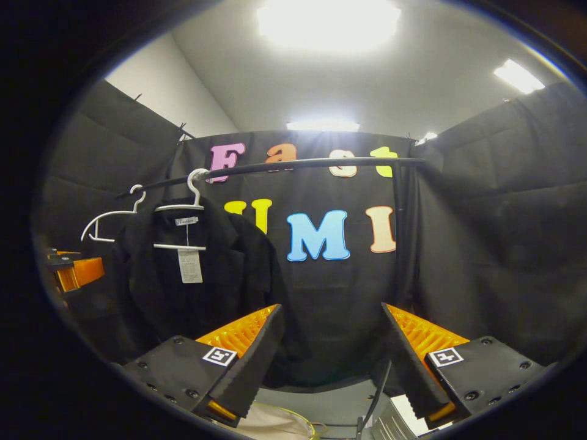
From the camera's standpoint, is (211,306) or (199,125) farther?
(199,125)

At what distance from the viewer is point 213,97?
6.890 feet

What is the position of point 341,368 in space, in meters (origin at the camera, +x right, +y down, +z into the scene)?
(0.218, 0.984, 0.808)

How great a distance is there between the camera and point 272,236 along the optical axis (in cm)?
109.5

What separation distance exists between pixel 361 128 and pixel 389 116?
53.7 cm

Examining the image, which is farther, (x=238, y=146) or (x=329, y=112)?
(x=329, y=112)

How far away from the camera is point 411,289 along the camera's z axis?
882 mm

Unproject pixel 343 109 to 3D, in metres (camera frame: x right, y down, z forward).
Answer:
(0.608, -1.781, 2.284)

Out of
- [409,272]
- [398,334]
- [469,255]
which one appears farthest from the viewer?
[409,272]

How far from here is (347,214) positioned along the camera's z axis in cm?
106.0

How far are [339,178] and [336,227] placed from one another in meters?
0.346

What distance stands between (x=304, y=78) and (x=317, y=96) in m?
0.395

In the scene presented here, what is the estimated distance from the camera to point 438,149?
81.9 centimetres

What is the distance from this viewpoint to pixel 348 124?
2477 millimetres

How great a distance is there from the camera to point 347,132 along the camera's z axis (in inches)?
48.46

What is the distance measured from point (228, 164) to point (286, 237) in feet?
2.266

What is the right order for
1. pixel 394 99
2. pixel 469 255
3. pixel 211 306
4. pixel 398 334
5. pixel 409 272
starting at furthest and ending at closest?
pixel 394 99 > pixel 409 272 > pixel 469 255 > pixel 211 306 > pixel 398 334

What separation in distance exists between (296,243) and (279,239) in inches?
3.76

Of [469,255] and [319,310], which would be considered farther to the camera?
[319,310]

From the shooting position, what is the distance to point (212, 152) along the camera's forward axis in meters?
1.277

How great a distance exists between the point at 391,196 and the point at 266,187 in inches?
29.38

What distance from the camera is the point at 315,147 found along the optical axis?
122.4 centimetres

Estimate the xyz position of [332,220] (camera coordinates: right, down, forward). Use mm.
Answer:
(217, 2, 1066)
